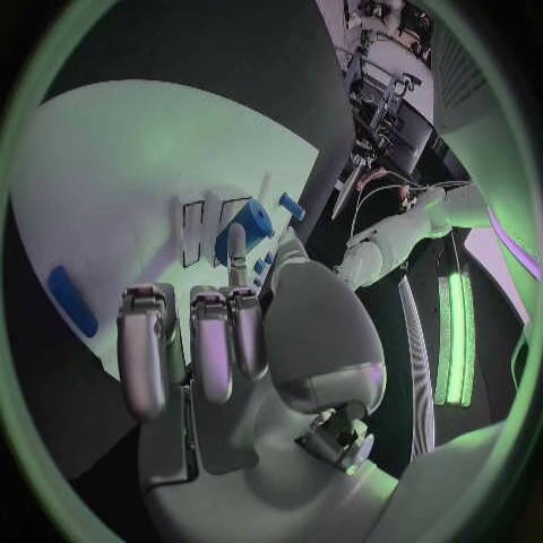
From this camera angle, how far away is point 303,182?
28.8 cm

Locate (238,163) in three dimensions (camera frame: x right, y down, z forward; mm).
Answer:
(-28, -83, 132)

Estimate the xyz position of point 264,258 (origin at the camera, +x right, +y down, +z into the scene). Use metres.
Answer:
(-0.007, -0.022, 0.325)

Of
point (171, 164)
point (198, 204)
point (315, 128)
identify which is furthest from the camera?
point (315, 128)

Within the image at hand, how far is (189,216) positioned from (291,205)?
0.160 metres

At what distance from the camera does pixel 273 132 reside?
14.1 cm

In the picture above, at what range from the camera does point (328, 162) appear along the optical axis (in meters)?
0.350

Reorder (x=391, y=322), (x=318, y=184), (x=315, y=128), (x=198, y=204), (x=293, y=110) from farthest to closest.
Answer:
(x=391, y=322) → (x=318, y=184) → (x=315, y=128) → (x=293, y=110) → (x=198, y=204)

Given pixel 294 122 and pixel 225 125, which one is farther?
pixel 294 122

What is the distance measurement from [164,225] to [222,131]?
0.248 ft

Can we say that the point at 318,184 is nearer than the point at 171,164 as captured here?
No

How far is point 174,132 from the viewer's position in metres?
0.072

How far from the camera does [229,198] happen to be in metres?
0.128

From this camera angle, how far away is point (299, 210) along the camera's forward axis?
0.733 feet

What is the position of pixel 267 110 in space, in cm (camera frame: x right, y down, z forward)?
(0.0, -12.5, 11.7)

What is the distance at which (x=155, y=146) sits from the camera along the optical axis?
67mm

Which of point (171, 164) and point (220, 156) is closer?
point (171, 164)

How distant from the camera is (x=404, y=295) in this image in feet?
6.874

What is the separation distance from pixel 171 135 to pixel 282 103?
11.9 cm

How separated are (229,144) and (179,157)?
4.5cm

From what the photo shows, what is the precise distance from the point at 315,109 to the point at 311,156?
8.2cm

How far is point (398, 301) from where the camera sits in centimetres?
210.0

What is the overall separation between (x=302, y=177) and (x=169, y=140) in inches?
9.70
